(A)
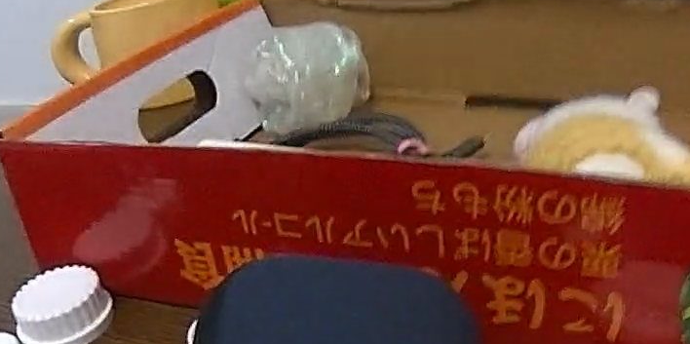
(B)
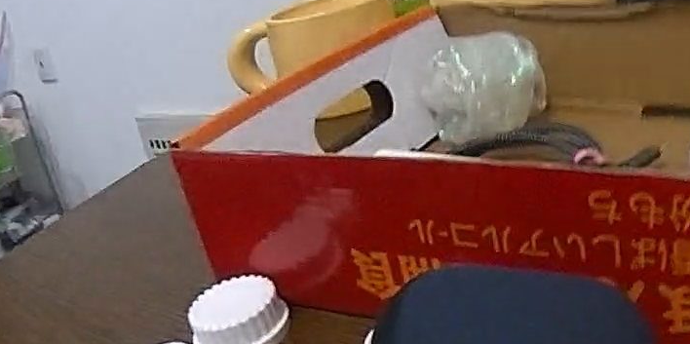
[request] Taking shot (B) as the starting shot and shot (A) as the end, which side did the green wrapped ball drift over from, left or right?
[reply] right
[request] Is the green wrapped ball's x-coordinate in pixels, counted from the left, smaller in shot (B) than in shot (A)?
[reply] no
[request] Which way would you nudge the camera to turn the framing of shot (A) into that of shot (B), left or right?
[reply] left
